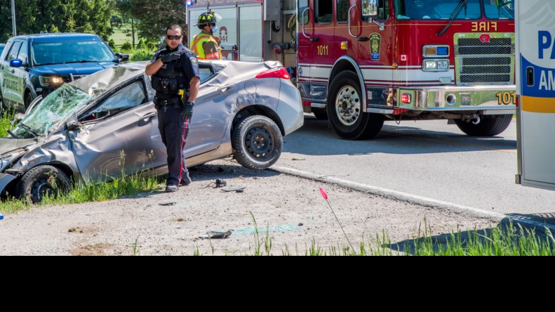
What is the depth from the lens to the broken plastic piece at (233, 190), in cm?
1739.1
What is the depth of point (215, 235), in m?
13.320
